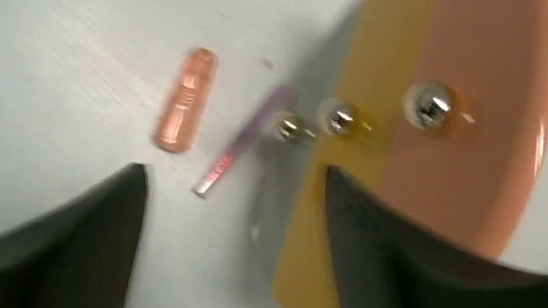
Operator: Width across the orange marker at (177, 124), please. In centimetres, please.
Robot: about 2.7 centimetres
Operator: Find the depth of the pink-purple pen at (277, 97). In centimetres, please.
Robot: about 40.3 centimetres
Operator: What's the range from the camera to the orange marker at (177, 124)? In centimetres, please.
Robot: about 36.4 centimetres
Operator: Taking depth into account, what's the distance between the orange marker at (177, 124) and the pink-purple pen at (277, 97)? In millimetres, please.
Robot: about 90 millimetres
